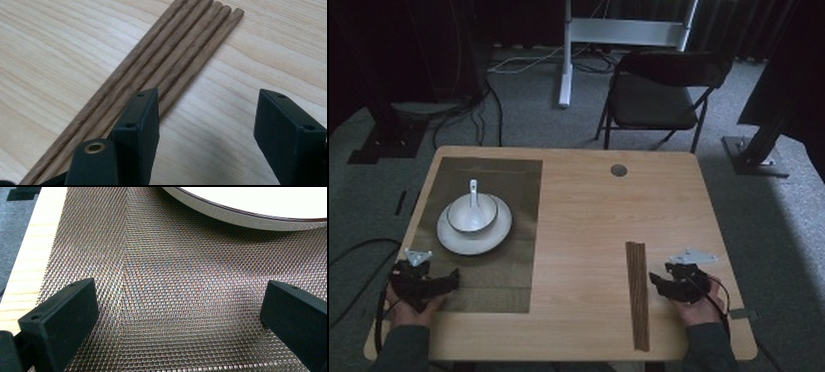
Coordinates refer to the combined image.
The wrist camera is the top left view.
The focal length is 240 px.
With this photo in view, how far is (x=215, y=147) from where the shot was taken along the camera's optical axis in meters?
0.124

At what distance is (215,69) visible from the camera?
146 mm

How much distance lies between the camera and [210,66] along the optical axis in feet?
0.483

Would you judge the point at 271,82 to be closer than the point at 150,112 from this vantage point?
No

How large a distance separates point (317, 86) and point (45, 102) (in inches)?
6.43

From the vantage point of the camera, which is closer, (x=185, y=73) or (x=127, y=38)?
(x=185, y=73)

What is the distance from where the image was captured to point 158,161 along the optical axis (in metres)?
0.124

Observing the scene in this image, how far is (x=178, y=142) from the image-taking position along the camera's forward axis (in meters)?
0.127

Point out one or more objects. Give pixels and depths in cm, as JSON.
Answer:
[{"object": "chopsticks", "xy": [172, 59], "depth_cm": 14.7}]

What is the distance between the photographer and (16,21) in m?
0.181

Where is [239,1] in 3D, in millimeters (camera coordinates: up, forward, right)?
(67, 170, 56)

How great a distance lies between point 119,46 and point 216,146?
0.091 m

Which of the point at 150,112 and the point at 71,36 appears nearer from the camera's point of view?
the point at 150,112

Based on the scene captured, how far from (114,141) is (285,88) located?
10.9 centimetres

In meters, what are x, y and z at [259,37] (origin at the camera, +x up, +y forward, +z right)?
(0.037, 0.154, 0.064)

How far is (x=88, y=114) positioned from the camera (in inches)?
5.43

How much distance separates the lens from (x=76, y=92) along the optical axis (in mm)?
148

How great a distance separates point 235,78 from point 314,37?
6.4 centimetres
